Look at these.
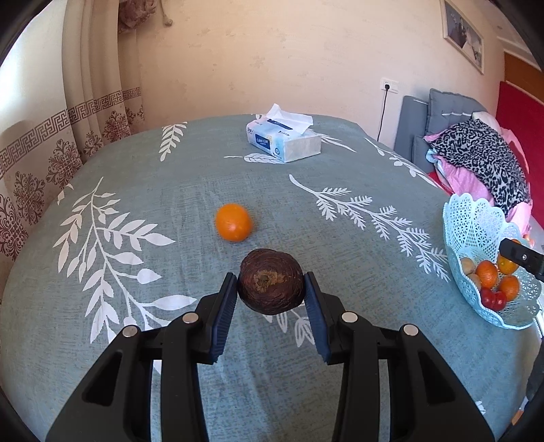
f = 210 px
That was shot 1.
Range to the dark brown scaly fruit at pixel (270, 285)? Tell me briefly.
11.4cm.
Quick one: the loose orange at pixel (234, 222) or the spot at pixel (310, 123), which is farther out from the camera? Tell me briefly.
The spot at pixel (310, 123).
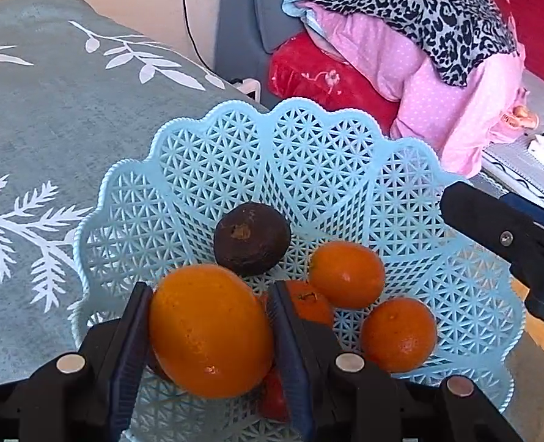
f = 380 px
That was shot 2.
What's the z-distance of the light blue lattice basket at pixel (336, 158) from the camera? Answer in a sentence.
That's 23.7cm.
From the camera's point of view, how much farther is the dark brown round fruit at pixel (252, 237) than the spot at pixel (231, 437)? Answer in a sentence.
The dark brown round fruit at pixel (252, 237) is farther by 5.9cm.
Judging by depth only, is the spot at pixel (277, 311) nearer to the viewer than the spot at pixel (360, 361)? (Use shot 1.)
No
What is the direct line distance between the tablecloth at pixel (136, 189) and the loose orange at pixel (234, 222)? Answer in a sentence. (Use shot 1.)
They're about 20.6cm apart.
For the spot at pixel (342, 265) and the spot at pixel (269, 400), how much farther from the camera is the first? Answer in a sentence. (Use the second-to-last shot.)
That's about 9.3cm.
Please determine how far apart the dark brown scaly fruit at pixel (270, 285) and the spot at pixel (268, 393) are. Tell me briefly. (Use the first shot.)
roughly 8.5cm
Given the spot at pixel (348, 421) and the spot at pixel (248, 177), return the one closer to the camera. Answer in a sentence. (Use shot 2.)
I'd say the spot at pixel (348, 421).
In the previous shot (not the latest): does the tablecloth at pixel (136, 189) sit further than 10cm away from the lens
Yes
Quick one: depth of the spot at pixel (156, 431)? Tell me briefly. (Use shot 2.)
Roughly 11.4cm.
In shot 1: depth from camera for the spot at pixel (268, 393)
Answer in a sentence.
It's about 11.2cm away.
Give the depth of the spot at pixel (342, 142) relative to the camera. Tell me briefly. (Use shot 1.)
Roughly 44.3cm from the viewpoint.
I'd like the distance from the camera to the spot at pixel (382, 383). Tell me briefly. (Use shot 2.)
7.4cm from the camera.
